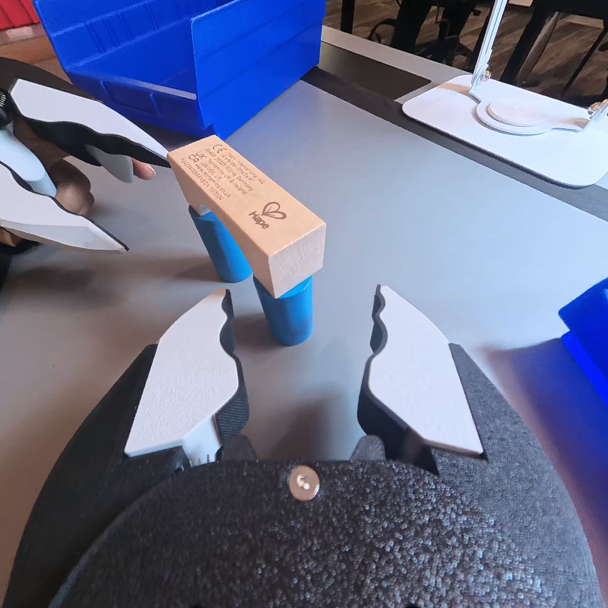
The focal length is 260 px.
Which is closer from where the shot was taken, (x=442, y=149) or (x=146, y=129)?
(x=442, y=149)

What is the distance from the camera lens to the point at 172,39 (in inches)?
14.96

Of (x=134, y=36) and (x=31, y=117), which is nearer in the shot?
(x=31, y=117)

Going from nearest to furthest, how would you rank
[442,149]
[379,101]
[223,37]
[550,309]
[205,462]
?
1. [205,462]
2. [550,309]
3. [223,37]
4. [442,149]
5. [379,101]

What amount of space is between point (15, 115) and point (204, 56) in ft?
0.513

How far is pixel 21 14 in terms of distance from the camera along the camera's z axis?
0.464 meters

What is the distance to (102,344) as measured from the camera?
0.175 meters

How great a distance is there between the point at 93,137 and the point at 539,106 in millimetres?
467

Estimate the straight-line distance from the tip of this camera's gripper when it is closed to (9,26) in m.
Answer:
0.800

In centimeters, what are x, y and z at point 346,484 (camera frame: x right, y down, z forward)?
(0.8, 3.5, 4.9)

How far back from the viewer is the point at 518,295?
0.612ft

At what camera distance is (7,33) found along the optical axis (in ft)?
1.456

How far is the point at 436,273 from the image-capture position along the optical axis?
199 mm

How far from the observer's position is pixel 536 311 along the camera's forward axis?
18.0cm

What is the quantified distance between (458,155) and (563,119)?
0.138 metres

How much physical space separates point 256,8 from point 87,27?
0.212 m

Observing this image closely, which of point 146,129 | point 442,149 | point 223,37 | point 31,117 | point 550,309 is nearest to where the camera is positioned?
point 31,117

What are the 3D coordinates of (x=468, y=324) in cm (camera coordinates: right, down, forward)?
(11.3, 1.4, 17.6)

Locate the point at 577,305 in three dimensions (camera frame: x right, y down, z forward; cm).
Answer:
(14.8, 0.1, 13.8)

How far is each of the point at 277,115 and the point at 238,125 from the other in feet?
0.190

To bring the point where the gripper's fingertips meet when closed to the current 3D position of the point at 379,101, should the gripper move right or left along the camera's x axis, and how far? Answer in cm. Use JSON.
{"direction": "right", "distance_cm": 10.2}

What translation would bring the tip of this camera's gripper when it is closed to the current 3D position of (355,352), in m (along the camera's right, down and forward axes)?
(0.034, 0.040, 0.024)

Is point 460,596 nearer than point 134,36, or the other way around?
point 460,596

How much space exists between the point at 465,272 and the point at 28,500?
303mm

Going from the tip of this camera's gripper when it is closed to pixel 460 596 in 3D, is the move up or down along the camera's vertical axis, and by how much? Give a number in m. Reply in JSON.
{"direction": "down", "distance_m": 0.051}

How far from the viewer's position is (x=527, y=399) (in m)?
0.151

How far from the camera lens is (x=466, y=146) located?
0.940 feet
